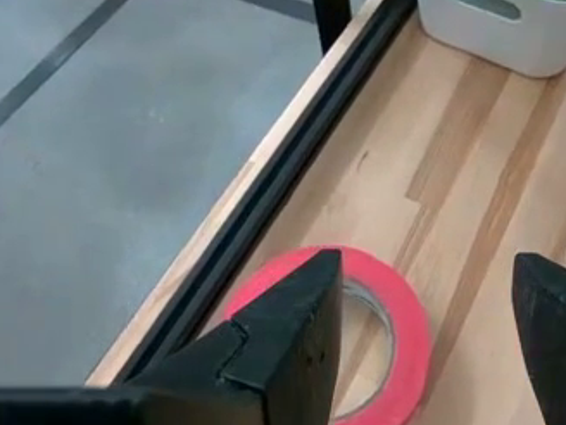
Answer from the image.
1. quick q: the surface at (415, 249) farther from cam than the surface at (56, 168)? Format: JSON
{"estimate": false}
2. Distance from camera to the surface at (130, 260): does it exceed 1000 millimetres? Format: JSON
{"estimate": true}
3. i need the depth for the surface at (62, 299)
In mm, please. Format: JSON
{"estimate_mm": 1425}
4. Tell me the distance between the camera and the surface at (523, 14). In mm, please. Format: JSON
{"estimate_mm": 357}
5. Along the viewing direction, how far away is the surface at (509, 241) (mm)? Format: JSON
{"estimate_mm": 348}
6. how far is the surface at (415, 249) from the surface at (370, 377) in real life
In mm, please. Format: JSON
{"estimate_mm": 87}
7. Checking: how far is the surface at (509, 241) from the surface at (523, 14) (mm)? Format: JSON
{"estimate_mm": 156}
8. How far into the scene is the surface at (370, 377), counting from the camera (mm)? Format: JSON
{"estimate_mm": 326}
